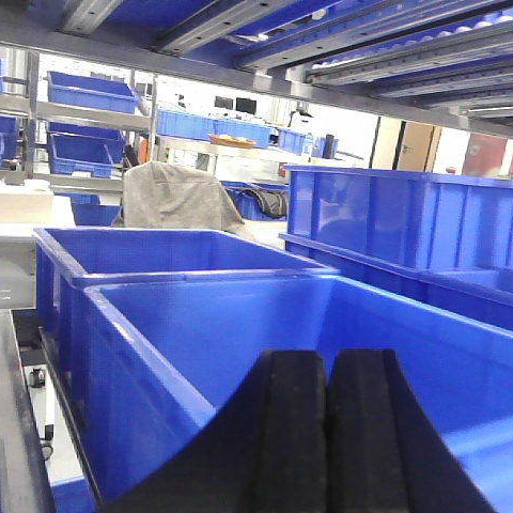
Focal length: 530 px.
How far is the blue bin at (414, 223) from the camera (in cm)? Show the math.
Physical span ~ 14.9 cm
Opposite edges: (411, 267), (419, 172)
Apparent span = sqrt((419 - 411)**2 + (267 - 172)**2) = 95 px
Depth = focal length * physical span / apparent span = 530 * 14.9 / 95 = 83.1 cm
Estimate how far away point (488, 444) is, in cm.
25.8
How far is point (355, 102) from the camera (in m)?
1.108
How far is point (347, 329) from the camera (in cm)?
66.2
